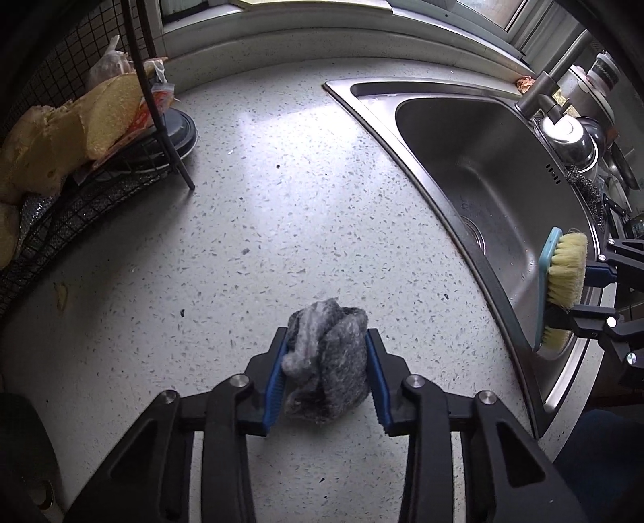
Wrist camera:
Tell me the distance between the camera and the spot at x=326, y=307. approximately 110 millimeters
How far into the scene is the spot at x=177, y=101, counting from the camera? approximately 162 millimeters
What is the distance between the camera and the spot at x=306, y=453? approximately 111 millimeters
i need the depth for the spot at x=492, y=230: approximately 430 millimeters
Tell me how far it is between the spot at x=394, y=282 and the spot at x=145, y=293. approximately 152 millimeters
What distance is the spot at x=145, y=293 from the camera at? approximately 119 millimeters
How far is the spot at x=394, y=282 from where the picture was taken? approximately 148 millimeters
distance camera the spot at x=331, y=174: approximately 163 millimeters
